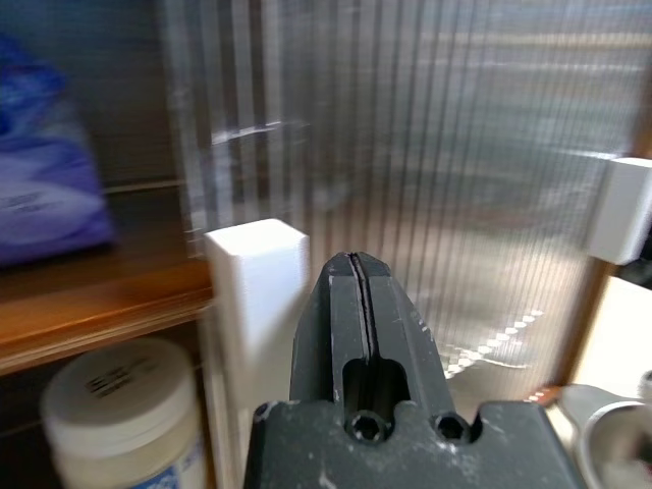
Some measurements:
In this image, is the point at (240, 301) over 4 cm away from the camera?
Yes

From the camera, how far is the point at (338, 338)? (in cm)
7.1

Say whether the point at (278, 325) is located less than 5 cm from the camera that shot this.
No

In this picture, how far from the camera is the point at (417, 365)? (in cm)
6.9

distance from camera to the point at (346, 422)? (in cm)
6.1

